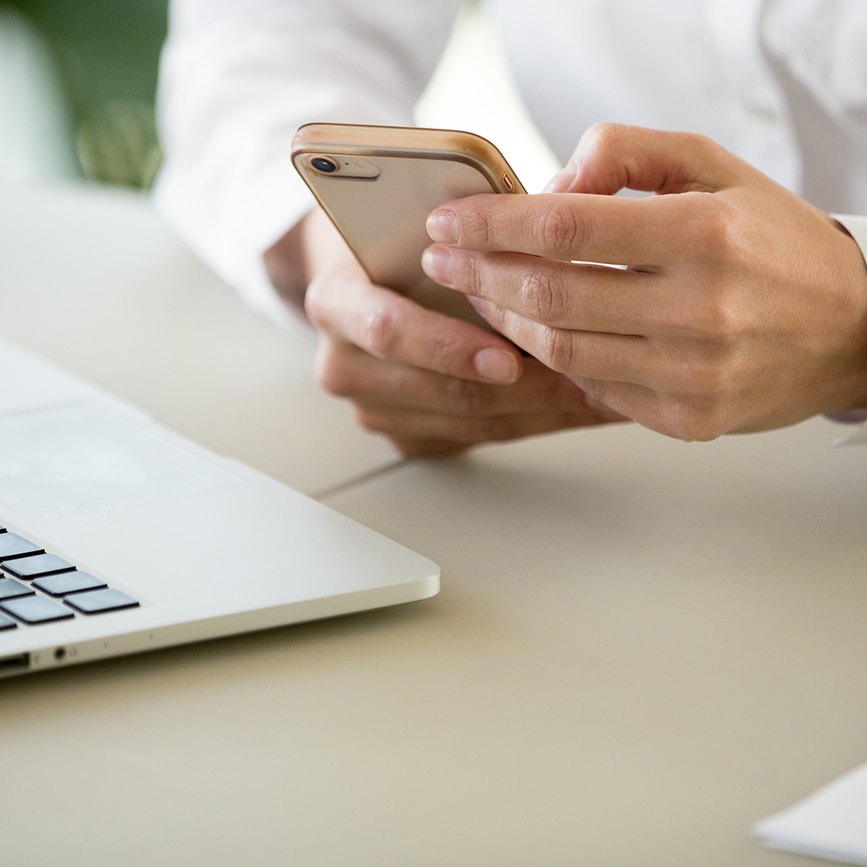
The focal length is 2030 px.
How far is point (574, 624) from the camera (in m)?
0.628
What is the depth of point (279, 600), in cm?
60.7
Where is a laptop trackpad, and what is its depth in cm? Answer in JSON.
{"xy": [63, 460], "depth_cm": 70.0}
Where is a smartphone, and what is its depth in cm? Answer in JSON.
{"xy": [398, 195], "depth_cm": 66.2}
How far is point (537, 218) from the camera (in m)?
0.628
